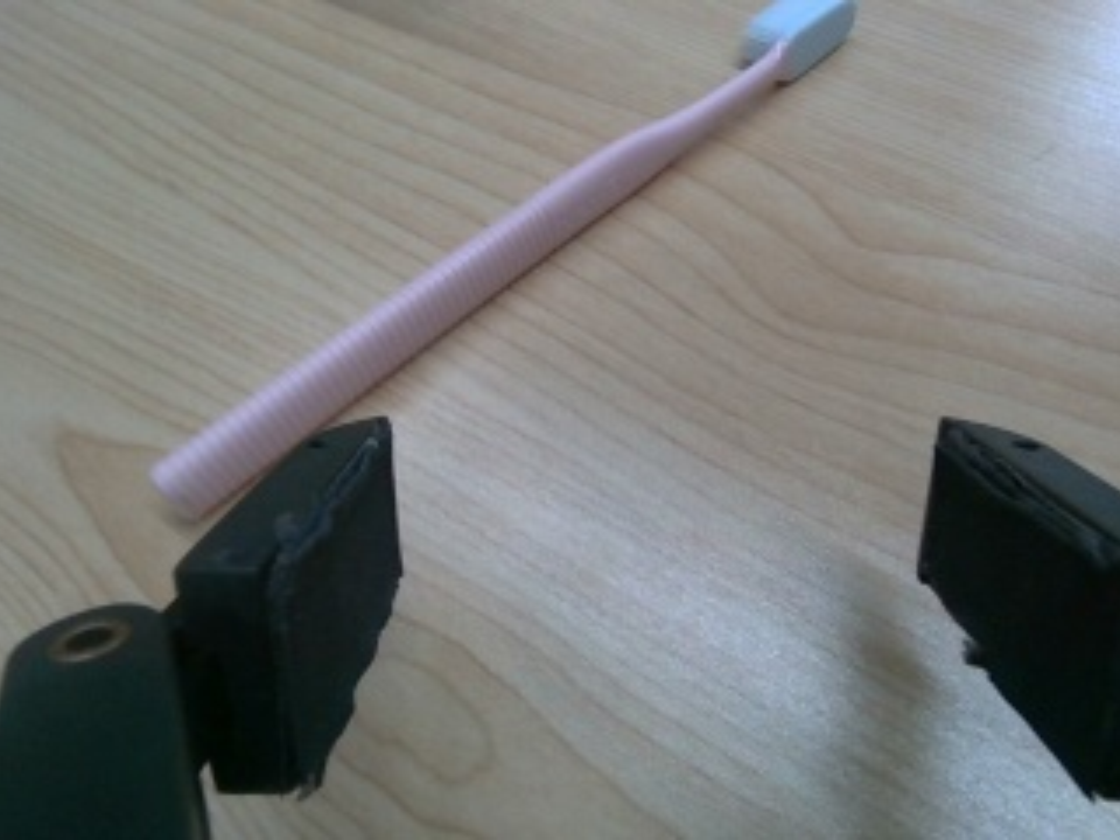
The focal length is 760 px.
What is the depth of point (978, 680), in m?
0.111
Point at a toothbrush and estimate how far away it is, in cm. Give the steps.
Pixel: (302, 393)
Endpoints: (491, 227), (525, 271)
Span in pixels = √((525 − 491)² + (271 − 227)²) = 56 px
Real span ≈ 1.1 cm
Distance from the camera = focal length × real span ÷ span in pixels = 760 × 1.1 ÷ 56 = 14.9 cm
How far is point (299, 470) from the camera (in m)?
0.081
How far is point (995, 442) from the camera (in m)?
0.083
